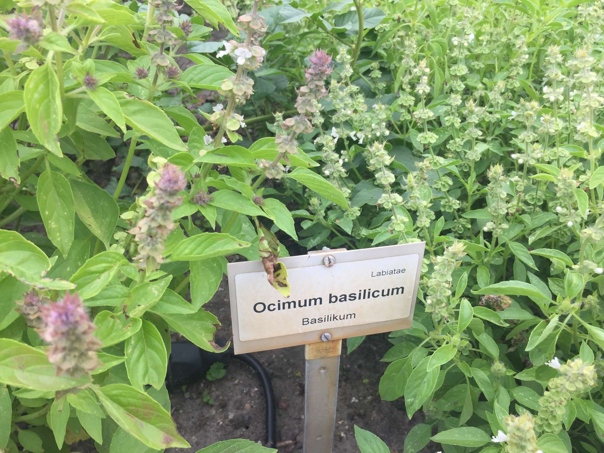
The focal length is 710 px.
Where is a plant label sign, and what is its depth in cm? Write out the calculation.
Pixel: (325, 296)
Edges: (232, 315), (419, 277)
Size in the image = sqrt((419 - 232)**2 + (315 - 277)**2) = 191 px
Real size ~ 12.6 cm
Depth = focal length * real size / size in the image = 710 * 12.6 / 191 = 46.8 cm
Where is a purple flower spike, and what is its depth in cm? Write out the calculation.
Pixel: (69, 336)
Edges: (60, 300), (80, 376)
Size in the image = sqrt((80 - 60)**2 + (376 - 300)**2) = 79 px
Real size ~ 3.4 cm
Depth = focal length * real size / size in the image = 710 * 3.4 / 79 = 30.6 cm
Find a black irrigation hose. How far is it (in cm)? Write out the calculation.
Pixel: (267, 395)
Edges: (250, 354), (274, 447)
Size in the image = sqrt((274 - 250)**2 + (447 - 354)**2) = 96 px
Real size ~ 8.7 cm
Depth = focal length * real size / size in the image = 710 * 8.7 / 96 = 64.3 cm
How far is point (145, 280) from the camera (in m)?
0.387
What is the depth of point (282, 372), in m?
0.689
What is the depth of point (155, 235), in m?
0.372
